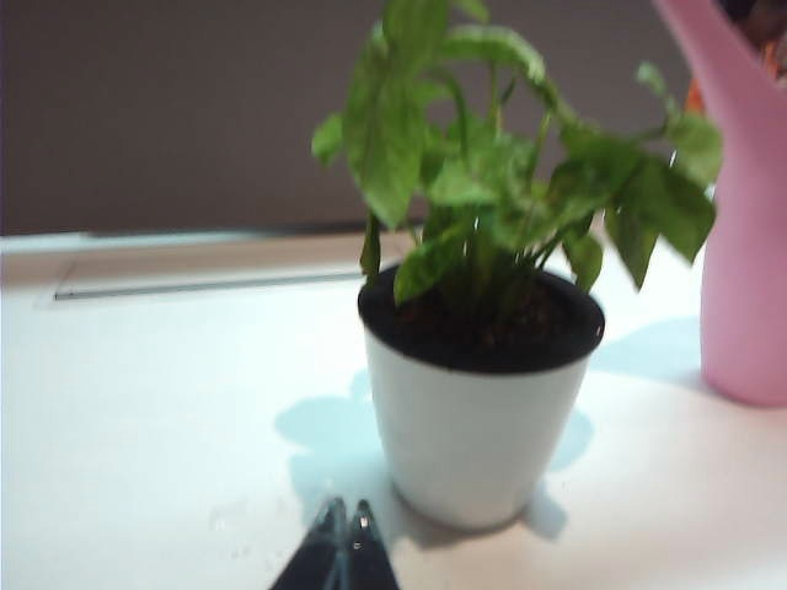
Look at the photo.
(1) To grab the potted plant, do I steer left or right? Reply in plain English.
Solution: Looks like right.
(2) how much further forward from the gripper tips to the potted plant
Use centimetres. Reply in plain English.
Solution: 17.0 cm from the fingertips.
